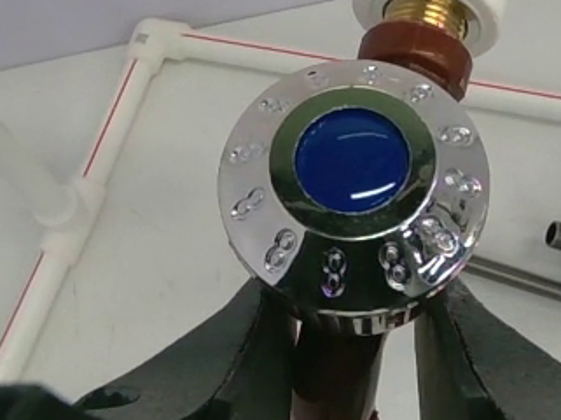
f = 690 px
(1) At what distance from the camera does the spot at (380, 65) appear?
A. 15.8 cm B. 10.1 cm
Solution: B
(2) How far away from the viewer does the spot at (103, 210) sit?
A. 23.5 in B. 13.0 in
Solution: A
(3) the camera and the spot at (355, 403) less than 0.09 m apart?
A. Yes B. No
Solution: B
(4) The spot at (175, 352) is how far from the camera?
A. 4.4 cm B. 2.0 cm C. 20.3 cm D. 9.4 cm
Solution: D
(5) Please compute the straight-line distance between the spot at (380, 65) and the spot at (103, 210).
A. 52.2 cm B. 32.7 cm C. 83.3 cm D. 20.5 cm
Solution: A
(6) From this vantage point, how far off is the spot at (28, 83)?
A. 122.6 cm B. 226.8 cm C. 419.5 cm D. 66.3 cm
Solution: D
